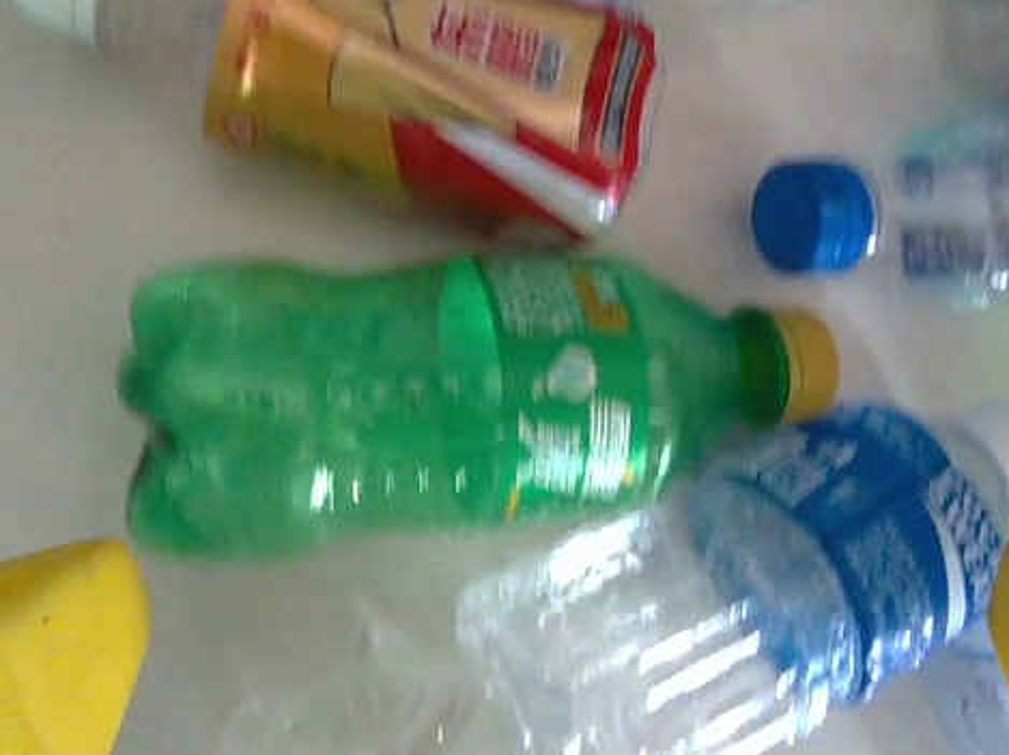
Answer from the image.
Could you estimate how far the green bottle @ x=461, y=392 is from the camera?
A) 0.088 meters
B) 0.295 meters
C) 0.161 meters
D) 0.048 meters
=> C
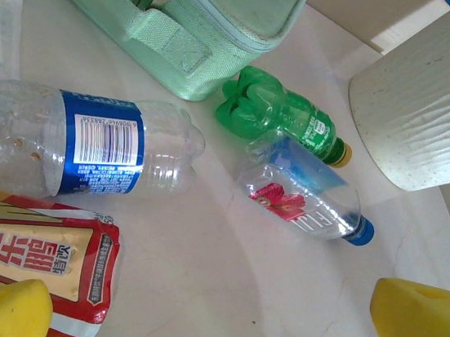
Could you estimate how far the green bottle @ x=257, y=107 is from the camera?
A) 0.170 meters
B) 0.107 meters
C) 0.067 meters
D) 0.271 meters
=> D
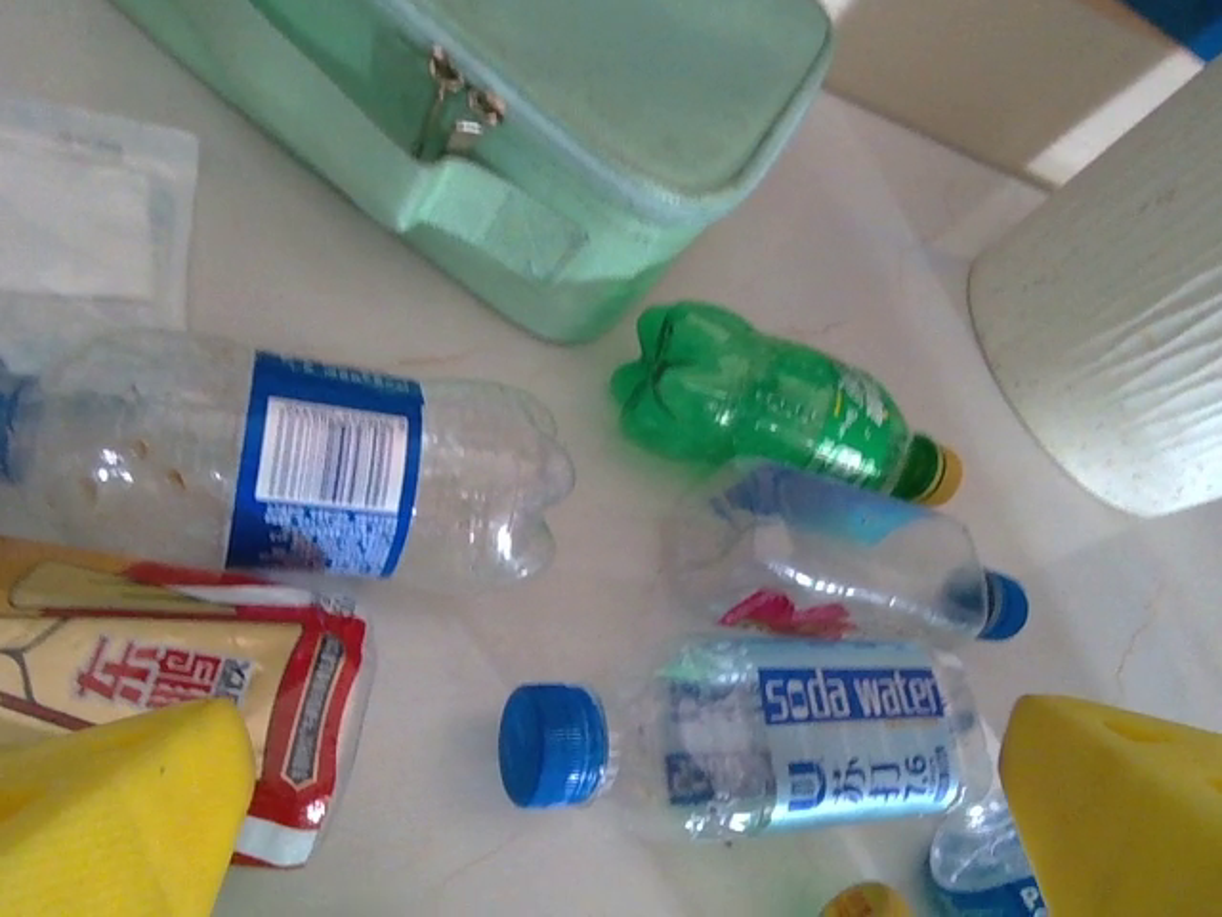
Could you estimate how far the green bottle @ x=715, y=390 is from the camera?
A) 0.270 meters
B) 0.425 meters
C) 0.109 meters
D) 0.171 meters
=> A
